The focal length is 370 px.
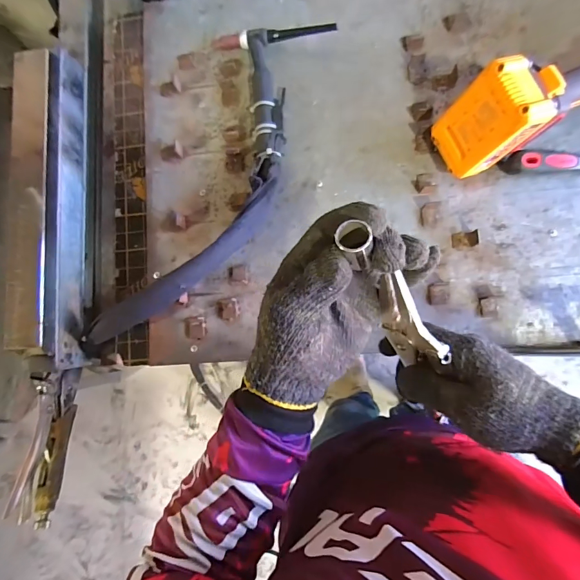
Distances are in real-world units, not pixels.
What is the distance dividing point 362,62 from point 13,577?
71.54 inches

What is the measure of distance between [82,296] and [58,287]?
4.7 centimetres

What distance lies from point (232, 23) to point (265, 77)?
106 millimetres

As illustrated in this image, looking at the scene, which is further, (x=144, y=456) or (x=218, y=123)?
(x=144, y=456)

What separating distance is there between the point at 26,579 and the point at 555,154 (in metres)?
1.862

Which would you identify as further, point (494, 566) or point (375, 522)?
point (375, 522)

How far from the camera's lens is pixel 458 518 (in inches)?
10.41

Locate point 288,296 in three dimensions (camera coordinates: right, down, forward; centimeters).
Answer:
(-0.1, 0.4, 24.7)

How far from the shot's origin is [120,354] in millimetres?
501

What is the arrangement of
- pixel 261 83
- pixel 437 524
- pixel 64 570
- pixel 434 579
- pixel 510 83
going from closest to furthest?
pixel 434 579 < pixel 437 524 < pixel 510 83 < pixel 261 83 < pixel 64 570

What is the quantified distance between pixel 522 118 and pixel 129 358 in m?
0.529

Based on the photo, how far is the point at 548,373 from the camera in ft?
4.057

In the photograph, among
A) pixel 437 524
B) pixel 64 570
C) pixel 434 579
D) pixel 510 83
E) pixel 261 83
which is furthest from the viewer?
pixel 64 570

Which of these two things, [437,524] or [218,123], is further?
[218,123]

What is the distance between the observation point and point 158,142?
0.523m

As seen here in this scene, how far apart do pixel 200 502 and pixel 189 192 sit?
37.5 centimetres

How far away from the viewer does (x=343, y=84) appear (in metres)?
0.499

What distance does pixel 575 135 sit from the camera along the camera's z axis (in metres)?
0.467

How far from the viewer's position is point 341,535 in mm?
277

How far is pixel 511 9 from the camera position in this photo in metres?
0.483

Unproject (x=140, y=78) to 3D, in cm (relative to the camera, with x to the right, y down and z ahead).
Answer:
(-21.8, -30.9, 54.6)

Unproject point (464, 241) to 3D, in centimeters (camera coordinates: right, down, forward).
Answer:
(21.5, -6.0, 46.1)

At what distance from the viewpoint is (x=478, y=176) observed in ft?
1.550
